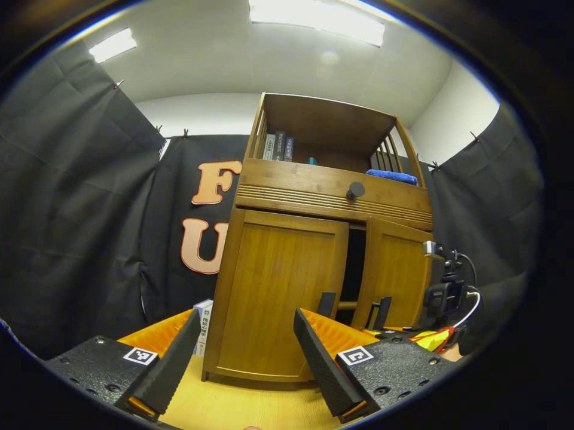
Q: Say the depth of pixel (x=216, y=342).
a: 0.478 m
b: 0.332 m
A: b
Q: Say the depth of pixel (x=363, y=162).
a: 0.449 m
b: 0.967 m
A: b
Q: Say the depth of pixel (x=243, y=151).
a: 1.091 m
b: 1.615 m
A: a
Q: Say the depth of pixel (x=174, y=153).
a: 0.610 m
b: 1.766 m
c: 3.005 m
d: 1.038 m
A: d
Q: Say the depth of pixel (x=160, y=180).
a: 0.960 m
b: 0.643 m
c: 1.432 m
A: a
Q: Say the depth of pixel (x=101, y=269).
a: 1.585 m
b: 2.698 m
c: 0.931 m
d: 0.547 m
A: d
